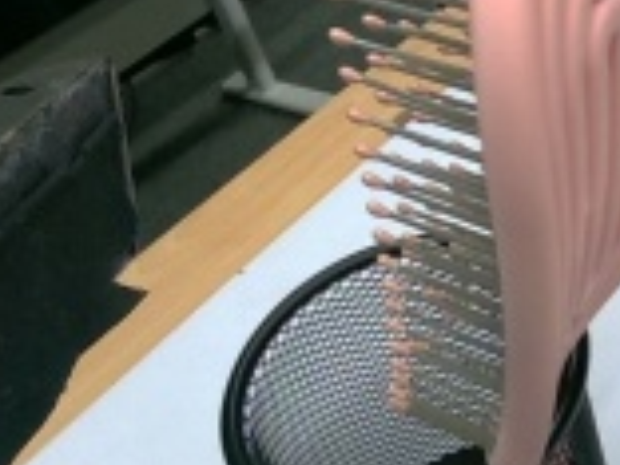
The range from the camera to the brush near (x=602, y=85) is 10.4 cm.
Measured from the camera, the farther of pixel (x=359, y=451) and pixel (x=224, y=323) is pixel (x=224, y=323).
The estimated depth of pixel (x=594, y=335) from the camera is 31.4 cm.
Given pixel (x=248, y=45) and pixel (x=323, y=17), the farther one from the lens is pixel (x=323, y=17).
A straight line from the brush near (x=602, y=85) to pixel (x=323, y=17) would be 211.9 cm long.
